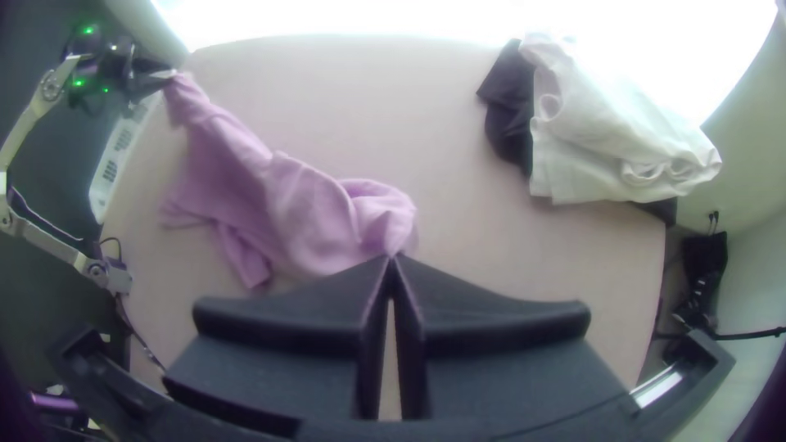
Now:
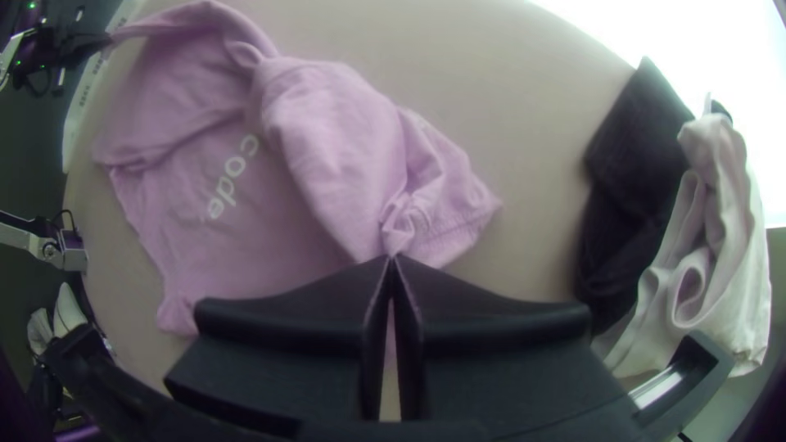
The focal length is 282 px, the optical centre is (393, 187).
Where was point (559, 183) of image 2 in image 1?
[467, 109]
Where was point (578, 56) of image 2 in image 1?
[465, 51]
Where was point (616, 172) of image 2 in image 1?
[498, 92]
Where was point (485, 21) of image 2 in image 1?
[411, 51]
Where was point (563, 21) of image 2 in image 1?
[455, 37]
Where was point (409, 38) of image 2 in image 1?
[373, 69]
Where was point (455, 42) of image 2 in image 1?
[397, 65]
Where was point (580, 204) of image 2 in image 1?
[483, 115]
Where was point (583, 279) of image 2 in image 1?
[497, 144]
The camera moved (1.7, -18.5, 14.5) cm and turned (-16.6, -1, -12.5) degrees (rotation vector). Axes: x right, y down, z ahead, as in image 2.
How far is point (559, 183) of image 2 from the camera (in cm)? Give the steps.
In image 1: (467, 109)
Lens distortion: too large to triangulate
Depth by eye ≈ 18.9 cm
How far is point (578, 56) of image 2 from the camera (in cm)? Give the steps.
In image 1: (465, 51)
Lens distortion: too large to triangulate
Depth by eye ≈ 19.8 cm
